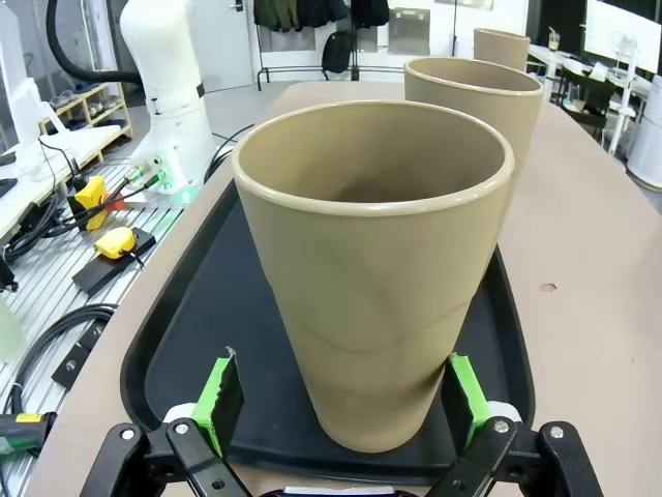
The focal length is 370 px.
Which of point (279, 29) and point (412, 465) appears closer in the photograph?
point (412, 465)

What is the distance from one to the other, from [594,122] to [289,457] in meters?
2.87

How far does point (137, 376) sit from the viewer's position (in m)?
0.22

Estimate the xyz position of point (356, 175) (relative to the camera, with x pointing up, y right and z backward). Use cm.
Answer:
(3.5, 1.0, -15.1)

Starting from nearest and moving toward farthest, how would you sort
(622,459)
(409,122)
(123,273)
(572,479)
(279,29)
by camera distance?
1. (572,479)
2. (409,122)
3. (622,459)
4. (123,273)
5. (279,29)

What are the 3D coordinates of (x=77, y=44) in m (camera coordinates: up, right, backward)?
(1.887, -2.215, -2.304)

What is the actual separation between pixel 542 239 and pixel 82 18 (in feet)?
12.15

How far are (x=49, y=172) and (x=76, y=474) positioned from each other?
2.712 ft

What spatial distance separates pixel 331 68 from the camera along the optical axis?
3487 millimetres

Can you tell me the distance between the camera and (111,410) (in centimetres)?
20.8

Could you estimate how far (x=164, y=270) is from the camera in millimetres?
311

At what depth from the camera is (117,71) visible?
0.56 meters

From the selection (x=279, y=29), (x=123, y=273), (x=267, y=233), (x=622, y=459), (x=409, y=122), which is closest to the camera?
(x=267, y=233)

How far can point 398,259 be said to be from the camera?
0.304ft

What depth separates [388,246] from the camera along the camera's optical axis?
90 millimetres

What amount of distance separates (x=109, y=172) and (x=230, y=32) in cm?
343.7

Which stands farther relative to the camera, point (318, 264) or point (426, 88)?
point (426, 88)

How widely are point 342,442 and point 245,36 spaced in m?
4.16

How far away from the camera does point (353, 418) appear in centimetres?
15.9

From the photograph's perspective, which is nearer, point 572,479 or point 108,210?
point 572,479

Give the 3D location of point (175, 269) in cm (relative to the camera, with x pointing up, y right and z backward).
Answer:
(-0.6, -12.9, -28.9)

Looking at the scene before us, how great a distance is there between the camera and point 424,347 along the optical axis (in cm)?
12.3

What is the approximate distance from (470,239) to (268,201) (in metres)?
0.05
